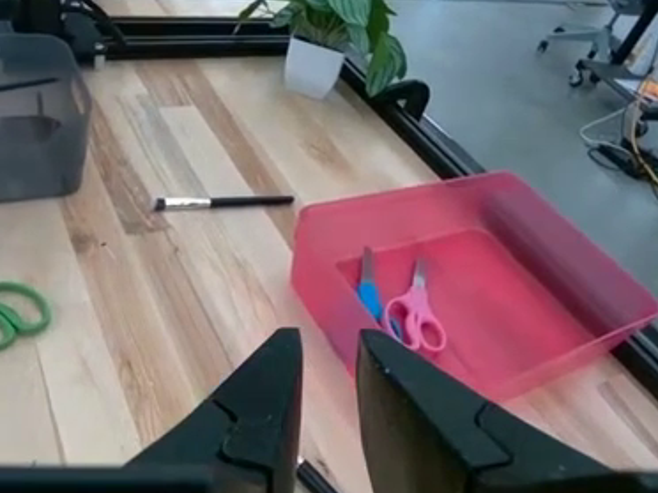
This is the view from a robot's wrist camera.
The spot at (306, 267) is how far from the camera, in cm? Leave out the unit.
45.1
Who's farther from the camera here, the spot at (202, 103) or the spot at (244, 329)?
spot at (202, 103)
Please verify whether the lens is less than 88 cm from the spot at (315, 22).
yes
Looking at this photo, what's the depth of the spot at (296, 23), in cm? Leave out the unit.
68.0
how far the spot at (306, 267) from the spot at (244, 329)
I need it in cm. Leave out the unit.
6.8
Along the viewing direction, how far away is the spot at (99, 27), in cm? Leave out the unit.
66.3
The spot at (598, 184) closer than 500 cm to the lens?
yes
